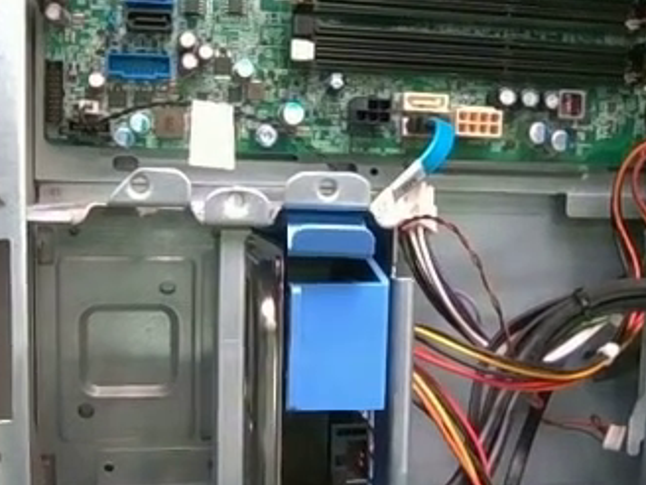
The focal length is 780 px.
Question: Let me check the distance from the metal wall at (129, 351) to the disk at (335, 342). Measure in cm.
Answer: around 16.8 centimeters

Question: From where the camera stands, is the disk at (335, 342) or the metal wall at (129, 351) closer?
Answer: the disk

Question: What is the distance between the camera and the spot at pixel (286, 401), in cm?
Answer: around 16.0 centimeters

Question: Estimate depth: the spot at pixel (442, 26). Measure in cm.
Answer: around 30.3 centimeters

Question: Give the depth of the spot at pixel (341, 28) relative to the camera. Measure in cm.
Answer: around 29.3 centimeters

